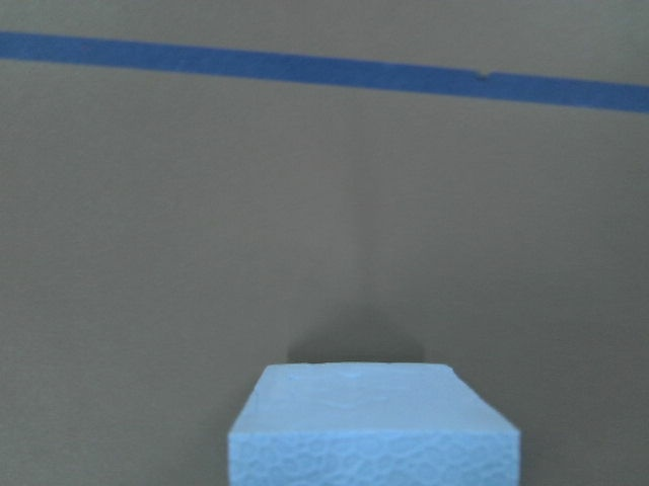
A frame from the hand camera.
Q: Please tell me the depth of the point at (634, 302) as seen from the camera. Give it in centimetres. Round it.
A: 18 centimetres.
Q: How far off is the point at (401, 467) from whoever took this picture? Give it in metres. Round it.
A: 0.11 metres.
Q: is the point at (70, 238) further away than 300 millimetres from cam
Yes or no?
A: No.
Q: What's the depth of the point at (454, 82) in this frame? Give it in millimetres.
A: 186 millimetres.
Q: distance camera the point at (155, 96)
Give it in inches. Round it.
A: 7 inches.
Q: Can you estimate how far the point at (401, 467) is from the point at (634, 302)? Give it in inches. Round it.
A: 5 inches.
